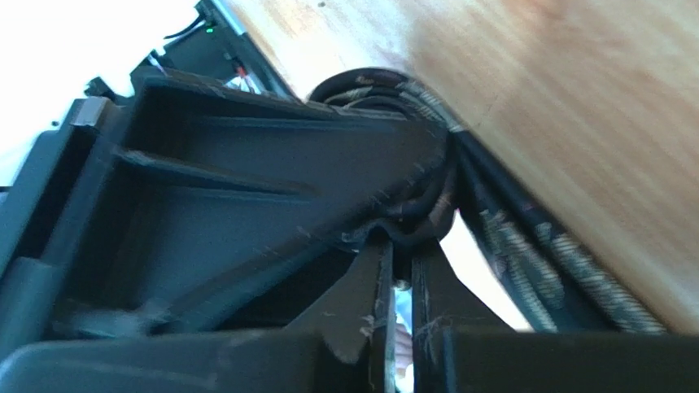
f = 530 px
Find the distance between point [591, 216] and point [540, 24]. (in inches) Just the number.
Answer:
1.6
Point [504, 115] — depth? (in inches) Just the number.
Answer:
4.2
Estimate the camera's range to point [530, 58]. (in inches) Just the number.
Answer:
3.4
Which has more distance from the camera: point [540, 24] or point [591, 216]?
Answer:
point [591, 216]
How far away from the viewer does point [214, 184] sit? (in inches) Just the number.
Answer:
5.4
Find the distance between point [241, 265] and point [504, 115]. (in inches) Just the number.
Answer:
2.7
